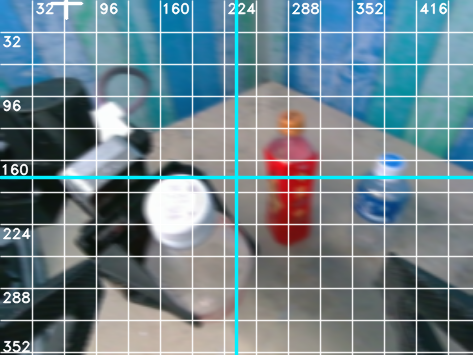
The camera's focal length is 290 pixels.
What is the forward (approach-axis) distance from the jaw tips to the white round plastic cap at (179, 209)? 1.4 inches
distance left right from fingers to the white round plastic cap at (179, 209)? 1.1 inches to the left
